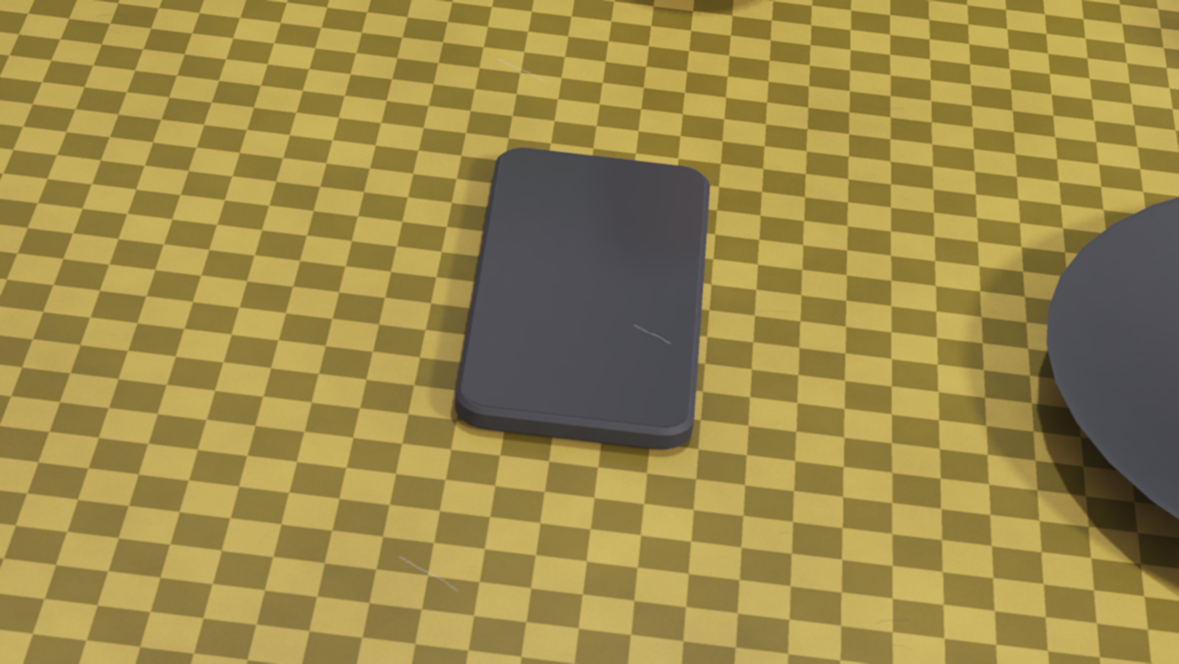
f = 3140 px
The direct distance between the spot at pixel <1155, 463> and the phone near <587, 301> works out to 18.0 centimetres.
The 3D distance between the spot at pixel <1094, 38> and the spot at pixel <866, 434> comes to 26.9 centimetres.
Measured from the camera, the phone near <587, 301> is 96.6 centimetres away.
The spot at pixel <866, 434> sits 93.8 centimetres from the camera.
